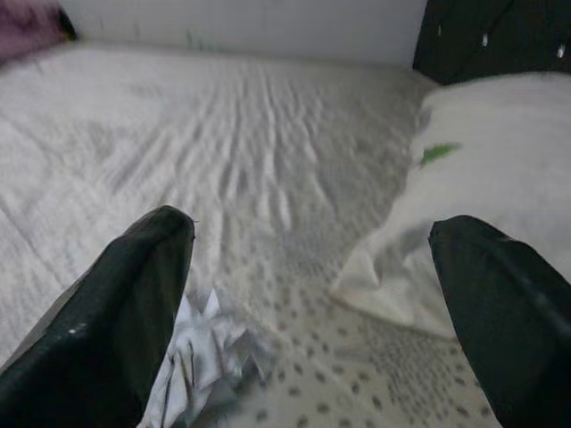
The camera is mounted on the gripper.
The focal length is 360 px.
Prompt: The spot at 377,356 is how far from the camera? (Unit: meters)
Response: 0.288 m

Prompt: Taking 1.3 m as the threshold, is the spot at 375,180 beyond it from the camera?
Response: Nope

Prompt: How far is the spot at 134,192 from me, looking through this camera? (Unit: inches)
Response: 18.6 in

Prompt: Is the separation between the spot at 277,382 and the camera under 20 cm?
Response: Nope

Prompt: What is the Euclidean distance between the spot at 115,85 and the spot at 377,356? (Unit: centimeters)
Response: 86.4 cm

